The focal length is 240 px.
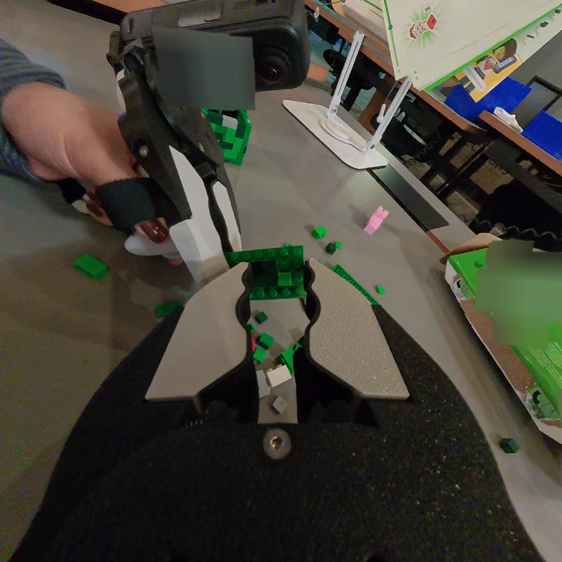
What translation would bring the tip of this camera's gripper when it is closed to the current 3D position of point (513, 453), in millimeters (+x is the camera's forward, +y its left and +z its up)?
(65, -207, -163)

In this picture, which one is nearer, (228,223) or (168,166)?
(168,166)

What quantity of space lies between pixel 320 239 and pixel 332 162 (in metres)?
0.218

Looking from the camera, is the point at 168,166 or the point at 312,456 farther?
the point at 168,166

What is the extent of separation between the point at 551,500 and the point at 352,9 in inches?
26.41

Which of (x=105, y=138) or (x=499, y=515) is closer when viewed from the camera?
(x=499, y=515)

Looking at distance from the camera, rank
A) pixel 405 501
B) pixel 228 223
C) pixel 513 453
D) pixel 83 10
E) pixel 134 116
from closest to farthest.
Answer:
1. pixel 405 501
2. pixel 134 116
3. pixel 228 223
4. pixel 513 453
5. pixel 83 10

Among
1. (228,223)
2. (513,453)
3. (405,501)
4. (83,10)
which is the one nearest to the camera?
(405,501)

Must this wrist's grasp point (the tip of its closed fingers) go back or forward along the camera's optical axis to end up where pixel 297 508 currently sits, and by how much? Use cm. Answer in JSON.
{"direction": "back", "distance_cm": 10.3}

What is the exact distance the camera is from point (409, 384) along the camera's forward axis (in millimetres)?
65

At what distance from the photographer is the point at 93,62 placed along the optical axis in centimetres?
30.7

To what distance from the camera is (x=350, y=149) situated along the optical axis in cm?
47.7

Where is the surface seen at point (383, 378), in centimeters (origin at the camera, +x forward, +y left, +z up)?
(6.7, -2.9, -2.8)

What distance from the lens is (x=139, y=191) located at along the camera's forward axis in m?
0.122

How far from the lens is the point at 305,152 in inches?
15.66

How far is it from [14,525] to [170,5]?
0.259 m

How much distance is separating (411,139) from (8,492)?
2520 mm

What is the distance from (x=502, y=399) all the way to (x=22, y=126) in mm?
436

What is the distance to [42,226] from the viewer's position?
0.165 metres

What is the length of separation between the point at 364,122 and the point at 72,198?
9.906 ft

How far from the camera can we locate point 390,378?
6.7cm

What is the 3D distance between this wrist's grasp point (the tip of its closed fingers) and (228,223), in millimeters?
53

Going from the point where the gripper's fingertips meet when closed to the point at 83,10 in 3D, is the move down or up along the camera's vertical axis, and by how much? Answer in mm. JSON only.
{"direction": "up", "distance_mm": 431}

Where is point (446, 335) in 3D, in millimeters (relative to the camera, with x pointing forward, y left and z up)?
(267, -187, -62)

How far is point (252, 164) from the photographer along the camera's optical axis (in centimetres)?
31.5

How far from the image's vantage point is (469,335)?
0.283 m

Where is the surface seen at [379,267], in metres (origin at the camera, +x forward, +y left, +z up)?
(0.293, -0.122, 0.017)
